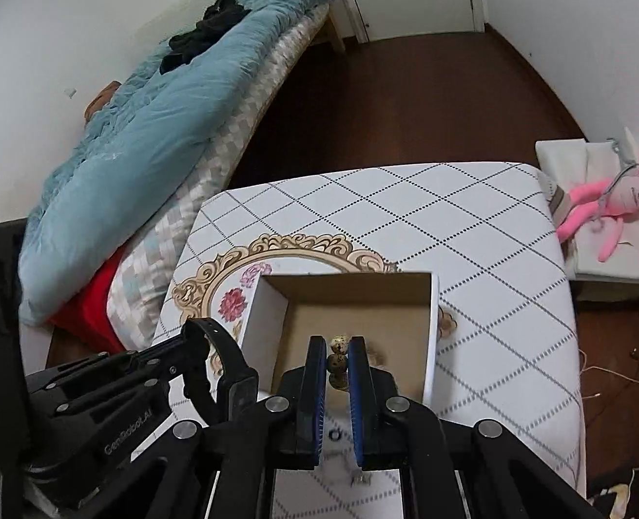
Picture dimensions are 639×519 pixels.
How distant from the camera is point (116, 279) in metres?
0.471

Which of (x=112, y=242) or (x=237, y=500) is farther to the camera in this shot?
(x=112, y=242)

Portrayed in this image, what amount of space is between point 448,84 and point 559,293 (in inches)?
53.47

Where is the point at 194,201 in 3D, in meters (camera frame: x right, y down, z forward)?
(-0.257, -0.118, 0.572)

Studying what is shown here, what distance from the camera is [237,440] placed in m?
0.061

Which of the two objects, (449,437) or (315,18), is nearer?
(449,437)

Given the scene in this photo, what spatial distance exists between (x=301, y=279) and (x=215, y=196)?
0.330 metres

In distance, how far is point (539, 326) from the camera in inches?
9.51

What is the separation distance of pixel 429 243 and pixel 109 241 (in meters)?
0.540

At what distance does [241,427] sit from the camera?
2.60 inches

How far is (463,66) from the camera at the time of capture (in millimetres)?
1246

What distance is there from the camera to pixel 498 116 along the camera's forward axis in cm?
98.9

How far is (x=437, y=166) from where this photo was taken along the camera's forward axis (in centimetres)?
39.0

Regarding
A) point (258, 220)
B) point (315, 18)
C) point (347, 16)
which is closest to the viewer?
point (258, 220)

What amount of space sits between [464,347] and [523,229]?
162mm

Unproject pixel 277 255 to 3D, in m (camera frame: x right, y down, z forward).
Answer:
(-0.057, -0.006, 0.410)

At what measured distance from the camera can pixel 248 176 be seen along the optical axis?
1.295m
